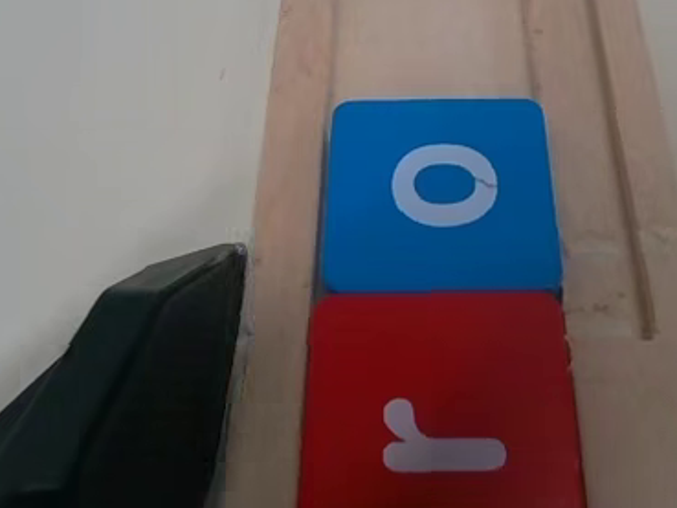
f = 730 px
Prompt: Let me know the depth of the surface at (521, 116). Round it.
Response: approximately 0.10 m

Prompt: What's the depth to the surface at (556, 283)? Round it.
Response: approximately 0.09 m

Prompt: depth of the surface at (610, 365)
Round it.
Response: approximately 0.09 m

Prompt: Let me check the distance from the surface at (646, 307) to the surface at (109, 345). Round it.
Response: approximately 0.07 m

